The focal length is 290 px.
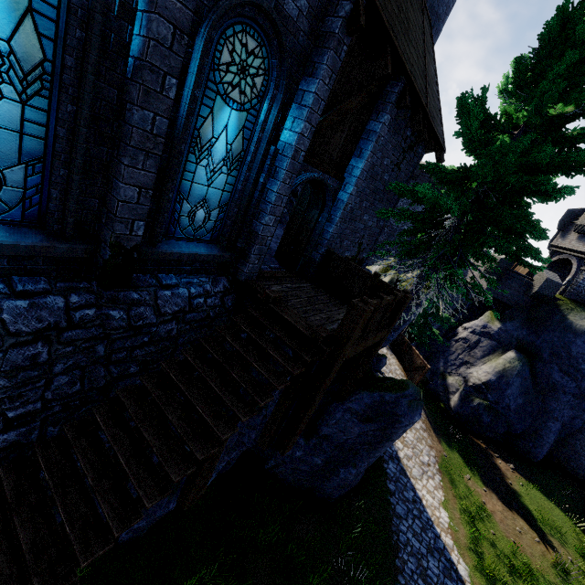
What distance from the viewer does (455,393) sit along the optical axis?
2234 centimetres

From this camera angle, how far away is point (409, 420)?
31.0ft

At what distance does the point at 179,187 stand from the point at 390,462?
16.0 m

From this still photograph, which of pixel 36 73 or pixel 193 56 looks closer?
pixel 36 73

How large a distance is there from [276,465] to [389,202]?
1099cm

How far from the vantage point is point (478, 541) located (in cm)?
1297

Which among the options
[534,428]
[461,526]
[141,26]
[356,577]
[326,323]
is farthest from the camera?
[534,428]

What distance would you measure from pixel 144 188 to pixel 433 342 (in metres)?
28.2

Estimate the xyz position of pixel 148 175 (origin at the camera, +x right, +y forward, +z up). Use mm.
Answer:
(-2030, 4125, 1644)

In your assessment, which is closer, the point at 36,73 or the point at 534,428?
the point at 36,73

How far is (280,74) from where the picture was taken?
5.27 metres

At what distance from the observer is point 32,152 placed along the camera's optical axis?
11.5ft

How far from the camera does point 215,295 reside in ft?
21.5

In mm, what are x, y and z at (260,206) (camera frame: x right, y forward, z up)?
(-697, 6461, 1908)

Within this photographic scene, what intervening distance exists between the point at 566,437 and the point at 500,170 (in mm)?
23482

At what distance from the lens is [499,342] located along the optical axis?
73.7 feet

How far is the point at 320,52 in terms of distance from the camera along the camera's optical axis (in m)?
5.40

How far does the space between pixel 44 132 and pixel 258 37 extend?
3.49 meters

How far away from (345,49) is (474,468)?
21.5 metres

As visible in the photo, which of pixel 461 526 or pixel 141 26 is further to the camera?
pixel 461 526

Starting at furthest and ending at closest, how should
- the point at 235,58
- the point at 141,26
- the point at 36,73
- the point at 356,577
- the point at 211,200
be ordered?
the point at 356,577
the point at 211,200
the point at 235,58
the point at 141,26
the point at 36,73

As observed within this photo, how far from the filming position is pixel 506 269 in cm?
2427

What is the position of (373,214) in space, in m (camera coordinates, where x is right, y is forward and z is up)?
(3.15, 11.40, 3.05)
